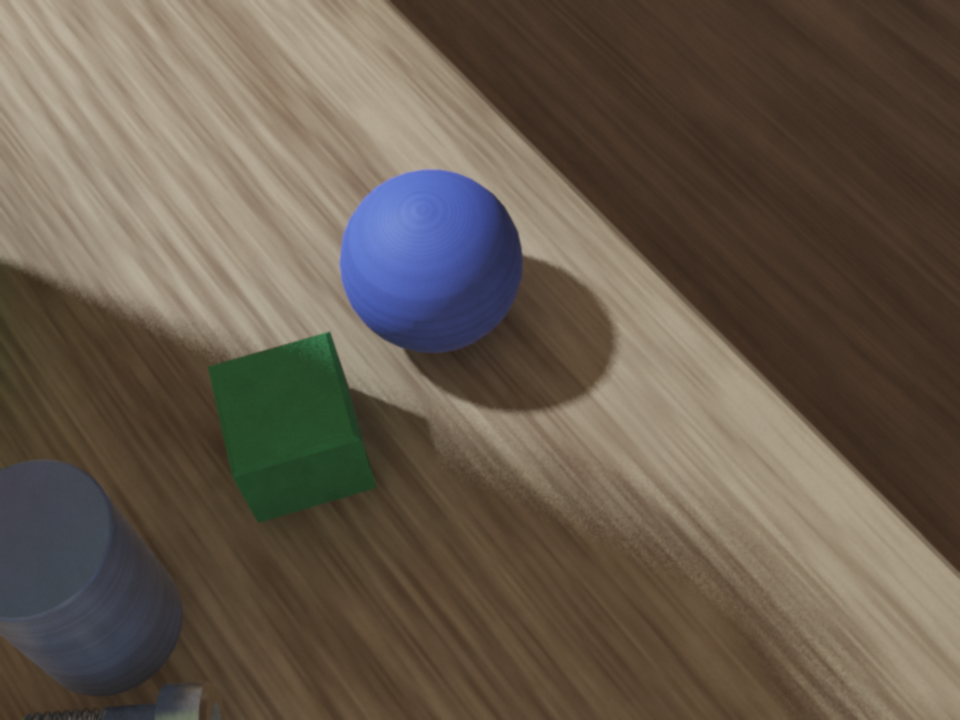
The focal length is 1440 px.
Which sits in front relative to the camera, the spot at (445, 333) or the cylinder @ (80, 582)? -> The cylinder @ (80, 582), I think.
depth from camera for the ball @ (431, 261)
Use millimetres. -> The ball @ (431, 261) sits about 293 millimetres away.
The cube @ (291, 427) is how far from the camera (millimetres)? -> Roughly 289 millimetres from the viewpoint.
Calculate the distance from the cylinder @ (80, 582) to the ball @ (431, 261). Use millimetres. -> It comes to 94 millimetres.
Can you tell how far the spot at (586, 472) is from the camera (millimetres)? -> Depth: 309 millimetres.
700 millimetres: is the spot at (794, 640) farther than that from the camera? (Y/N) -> N
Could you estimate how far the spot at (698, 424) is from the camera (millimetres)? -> It's 312 millimetres away.
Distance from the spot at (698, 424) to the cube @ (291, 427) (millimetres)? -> It comes to 88 millimetres.
